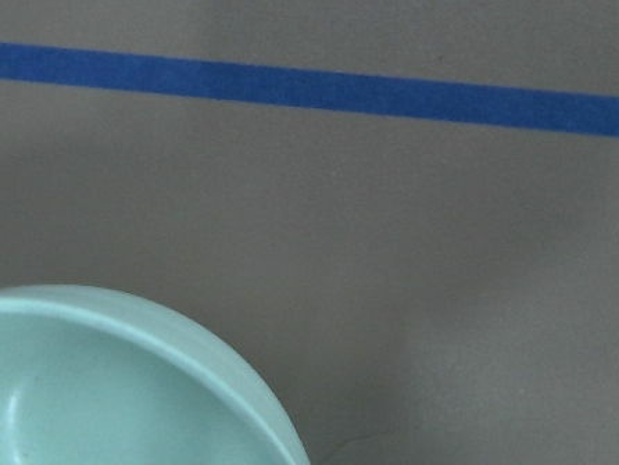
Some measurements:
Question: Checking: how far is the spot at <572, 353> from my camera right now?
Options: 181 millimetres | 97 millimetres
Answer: 181 millimetres

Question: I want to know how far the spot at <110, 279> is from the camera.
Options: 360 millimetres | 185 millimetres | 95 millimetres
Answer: 185 millimetres

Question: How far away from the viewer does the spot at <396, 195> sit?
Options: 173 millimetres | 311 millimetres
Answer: 173 millimetres

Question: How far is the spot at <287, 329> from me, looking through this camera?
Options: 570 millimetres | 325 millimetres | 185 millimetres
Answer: 185 millimetres

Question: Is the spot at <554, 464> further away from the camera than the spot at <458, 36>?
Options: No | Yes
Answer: Yes

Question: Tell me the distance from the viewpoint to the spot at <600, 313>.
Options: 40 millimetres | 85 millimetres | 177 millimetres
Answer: 177 millimetres

